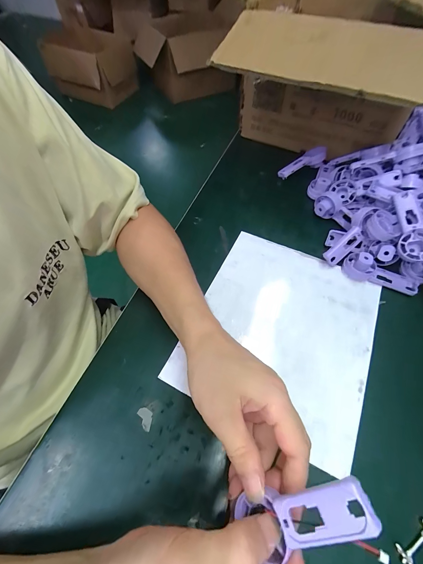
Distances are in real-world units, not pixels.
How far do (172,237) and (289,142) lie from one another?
358 mm

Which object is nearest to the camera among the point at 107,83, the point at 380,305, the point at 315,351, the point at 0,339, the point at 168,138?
the point at 0,339

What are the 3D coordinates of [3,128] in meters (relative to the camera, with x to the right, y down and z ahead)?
(-0.157, -0.116, 0.184)

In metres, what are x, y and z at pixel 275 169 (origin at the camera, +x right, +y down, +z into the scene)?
(0.121, -0.212, 0.462)

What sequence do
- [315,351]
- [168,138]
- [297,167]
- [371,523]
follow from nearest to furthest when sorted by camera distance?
1. [371,523]
2. [315,351]
3. [297,167]
4. [168,138]

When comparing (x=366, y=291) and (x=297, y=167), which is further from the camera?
(x=297, y=167)

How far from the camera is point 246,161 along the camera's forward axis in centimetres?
51.4

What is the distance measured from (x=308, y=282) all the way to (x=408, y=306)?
130 millimetres

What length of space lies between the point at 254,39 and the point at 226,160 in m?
0.192

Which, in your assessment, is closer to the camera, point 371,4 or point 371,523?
point 371,523

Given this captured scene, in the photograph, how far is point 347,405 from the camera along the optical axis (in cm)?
25.9

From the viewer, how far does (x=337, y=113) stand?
41.4 cm

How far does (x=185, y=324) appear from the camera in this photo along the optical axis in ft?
0.716

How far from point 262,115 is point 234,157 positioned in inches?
3.55

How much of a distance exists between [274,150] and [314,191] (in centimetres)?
15.2

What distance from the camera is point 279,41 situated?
34.7 centimetres

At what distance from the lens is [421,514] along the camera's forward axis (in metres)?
0.217

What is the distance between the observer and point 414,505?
22.0 cm

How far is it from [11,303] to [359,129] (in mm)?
558

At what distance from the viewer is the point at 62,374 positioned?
0.308 metres

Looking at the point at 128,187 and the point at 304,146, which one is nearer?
the point at 128,187

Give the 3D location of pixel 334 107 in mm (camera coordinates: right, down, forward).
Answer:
(204, -288, 405)

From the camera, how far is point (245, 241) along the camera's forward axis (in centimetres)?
37.8
